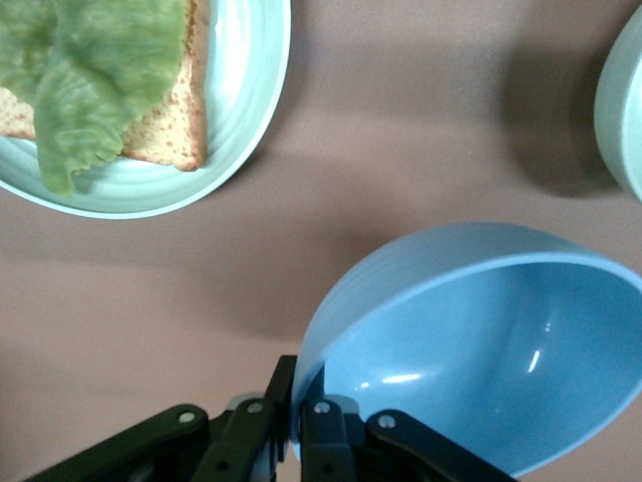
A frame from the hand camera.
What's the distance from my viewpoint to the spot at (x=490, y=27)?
About 0.197m.
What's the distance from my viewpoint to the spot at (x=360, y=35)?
About 0.200m.
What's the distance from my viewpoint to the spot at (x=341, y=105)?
About 0.215m.
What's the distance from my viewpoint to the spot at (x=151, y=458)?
About 0.096m.
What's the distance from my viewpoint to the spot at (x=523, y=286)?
About 0.169m.
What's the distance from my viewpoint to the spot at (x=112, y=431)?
About 0.330m.
